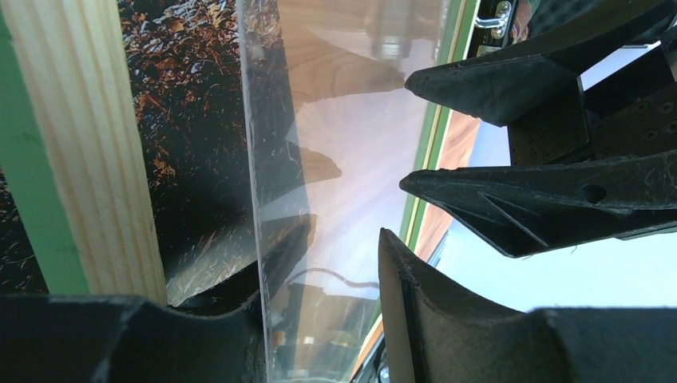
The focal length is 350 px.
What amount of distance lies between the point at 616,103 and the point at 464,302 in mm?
167

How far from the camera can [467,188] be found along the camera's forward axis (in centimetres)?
16.2

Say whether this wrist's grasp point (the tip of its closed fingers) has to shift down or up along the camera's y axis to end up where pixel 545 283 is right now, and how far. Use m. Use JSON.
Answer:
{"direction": "down", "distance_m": 0.182}

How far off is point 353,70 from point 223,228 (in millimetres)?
111

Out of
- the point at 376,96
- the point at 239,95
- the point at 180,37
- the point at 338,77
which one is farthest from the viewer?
the point at 376,96

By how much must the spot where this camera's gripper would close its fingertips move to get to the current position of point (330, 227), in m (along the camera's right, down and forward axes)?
(-0.008, 0.004, 0.076)

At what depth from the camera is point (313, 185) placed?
0.19 metres

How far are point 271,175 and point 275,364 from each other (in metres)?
0.08

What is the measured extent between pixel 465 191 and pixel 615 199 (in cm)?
5.7

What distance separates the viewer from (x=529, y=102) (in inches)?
8.00

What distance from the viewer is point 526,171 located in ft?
0.49

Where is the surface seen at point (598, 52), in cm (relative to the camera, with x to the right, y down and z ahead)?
(12.4, -7.0, 16.7)

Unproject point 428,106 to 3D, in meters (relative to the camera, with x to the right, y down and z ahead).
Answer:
(0.080, -0.085, 0.331)

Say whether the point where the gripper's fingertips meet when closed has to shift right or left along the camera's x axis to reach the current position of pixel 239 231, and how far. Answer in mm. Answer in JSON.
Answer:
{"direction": "left", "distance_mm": 40}

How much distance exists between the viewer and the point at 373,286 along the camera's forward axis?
1.233 feet

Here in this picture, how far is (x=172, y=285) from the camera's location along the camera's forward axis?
0.11m

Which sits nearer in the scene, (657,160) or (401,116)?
(657,160)

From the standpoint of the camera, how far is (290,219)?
6.79 inches

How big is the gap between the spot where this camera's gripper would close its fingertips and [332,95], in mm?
73

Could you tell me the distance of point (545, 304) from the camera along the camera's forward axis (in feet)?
2.57

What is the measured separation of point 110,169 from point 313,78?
11.0 centimetres

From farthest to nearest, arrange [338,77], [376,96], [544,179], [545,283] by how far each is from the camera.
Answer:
[545,283], [376,96], [338,77], [544,179]

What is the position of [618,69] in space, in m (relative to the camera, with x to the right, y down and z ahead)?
(0.151, -0.069, 0.188)

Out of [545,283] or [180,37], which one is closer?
[180,37]

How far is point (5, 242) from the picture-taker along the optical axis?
6.7 centimetres

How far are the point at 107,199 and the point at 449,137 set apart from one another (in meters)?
0.45

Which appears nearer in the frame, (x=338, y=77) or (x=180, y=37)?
(x=180, y=37)
